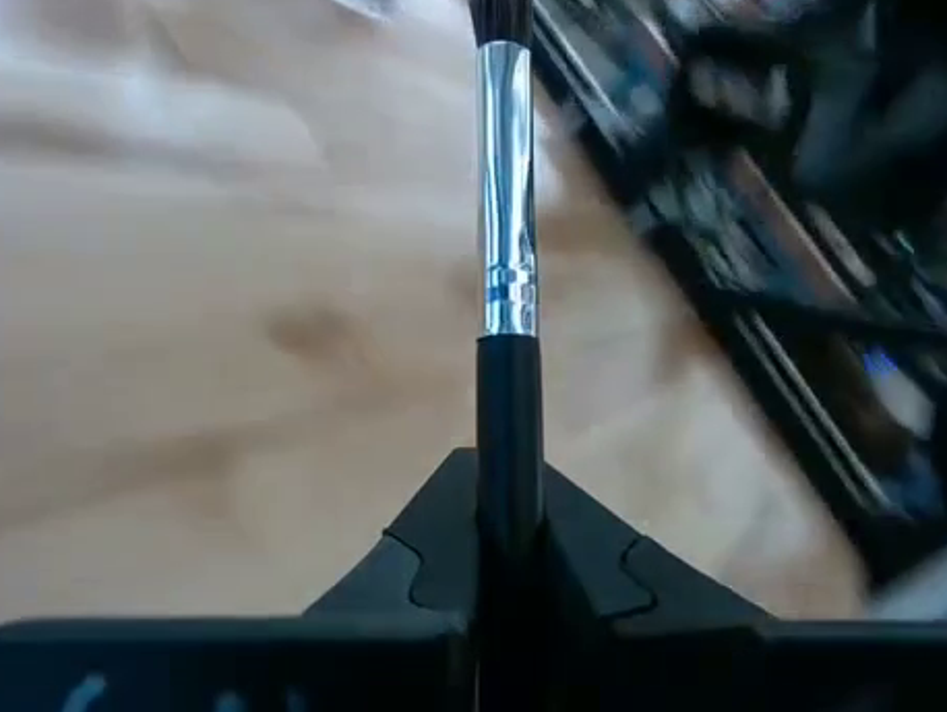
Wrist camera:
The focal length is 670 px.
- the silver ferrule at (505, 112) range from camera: 0.09m
